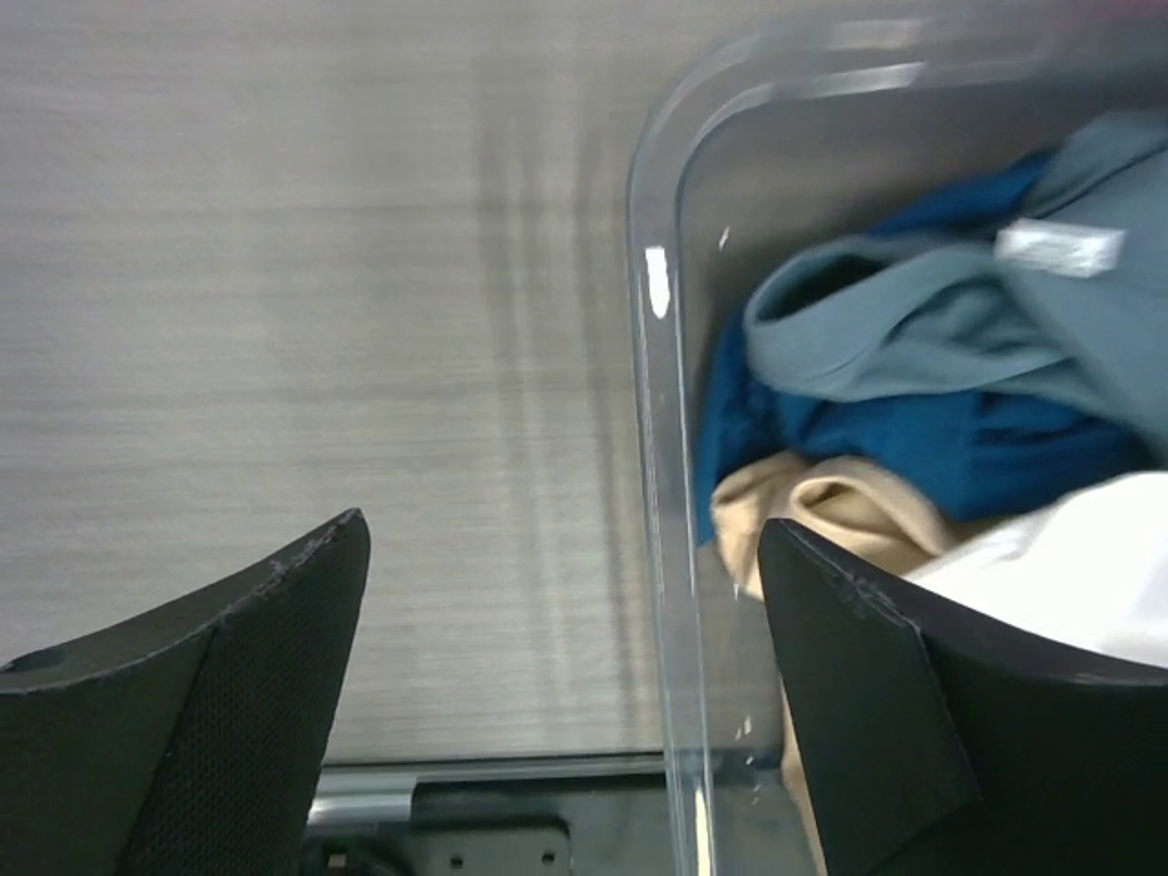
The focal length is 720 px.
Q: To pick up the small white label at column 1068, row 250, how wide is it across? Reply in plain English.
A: Around 0.5 inches across.
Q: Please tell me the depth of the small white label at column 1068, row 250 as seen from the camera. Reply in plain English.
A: Somewhere near 7.8 inches.
